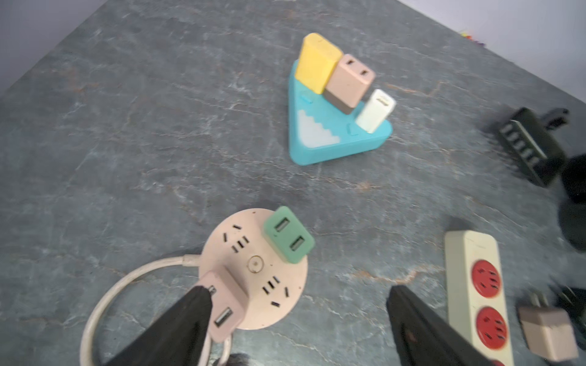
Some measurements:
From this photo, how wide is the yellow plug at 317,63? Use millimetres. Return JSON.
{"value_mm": 41}
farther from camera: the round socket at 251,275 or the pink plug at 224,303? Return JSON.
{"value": "round socket"}
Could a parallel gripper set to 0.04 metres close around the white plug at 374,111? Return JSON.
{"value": true}
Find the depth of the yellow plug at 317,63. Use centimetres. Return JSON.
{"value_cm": 22.1}
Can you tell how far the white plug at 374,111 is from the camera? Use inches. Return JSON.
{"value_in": 8.8}
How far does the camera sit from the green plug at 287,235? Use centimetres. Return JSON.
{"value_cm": 16.2}
